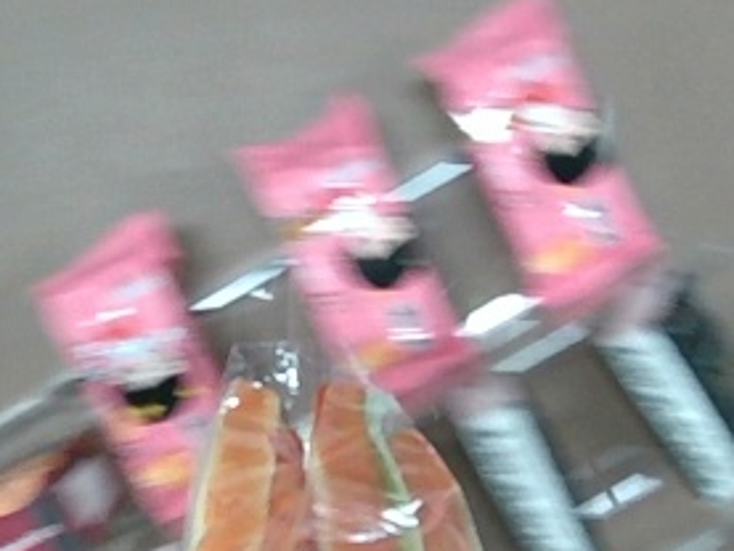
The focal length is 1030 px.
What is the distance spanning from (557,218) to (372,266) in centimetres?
8.0

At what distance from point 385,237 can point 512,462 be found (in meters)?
0.118

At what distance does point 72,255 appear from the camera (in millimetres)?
494

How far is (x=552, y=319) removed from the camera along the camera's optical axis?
18.73 inches

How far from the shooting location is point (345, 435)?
18.0 centimetres

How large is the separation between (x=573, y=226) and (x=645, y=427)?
0.129 m

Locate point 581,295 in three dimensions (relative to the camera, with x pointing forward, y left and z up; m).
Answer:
(0.437, -0.092, -0.009)

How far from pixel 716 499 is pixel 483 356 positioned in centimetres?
12.2

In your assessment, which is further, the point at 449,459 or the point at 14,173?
the point at 14,173

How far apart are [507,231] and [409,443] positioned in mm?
327

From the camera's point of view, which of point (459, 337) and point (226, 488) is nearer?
point (226, 488)

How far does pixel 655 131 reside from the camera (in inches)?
19.64

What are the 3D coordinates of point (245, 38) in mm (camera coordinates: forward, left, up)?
(493, 56, 108)

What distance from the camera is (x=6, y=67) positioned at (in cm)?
49.1

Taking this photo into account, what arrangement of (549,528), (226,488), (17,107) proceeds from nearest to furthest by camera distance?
(226,488) < (549,528) < (17,107)

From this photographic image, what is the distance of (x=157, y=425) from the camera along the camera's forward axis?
0.430m

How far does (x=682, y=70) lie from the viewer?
1.636 ft

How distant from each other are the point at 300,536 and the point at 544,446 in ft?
0.717

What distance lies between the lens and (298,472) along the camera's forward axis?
0.175m

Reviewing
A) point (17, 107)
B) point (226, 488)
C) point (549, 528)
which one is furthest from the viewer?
point (17, 107)

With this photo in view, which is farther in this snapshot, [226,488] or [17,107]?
[17,107]

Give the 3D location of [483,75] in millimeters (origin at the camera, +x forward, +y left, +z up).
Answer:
(430, -48, 80)

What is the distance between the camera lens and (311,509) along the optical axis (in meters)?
0.161
